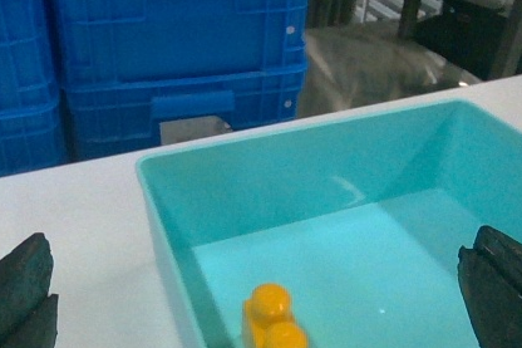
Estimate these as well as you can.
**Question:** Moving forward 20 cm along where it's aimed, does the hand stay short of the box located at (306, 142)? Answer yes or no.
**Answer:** Yes.

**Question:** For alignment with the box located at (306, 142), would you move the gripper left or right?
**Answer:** Right.

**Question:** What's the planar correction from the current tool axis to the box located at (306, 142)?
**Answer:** Right by 6.7 cm, then down by 16.4 cm.

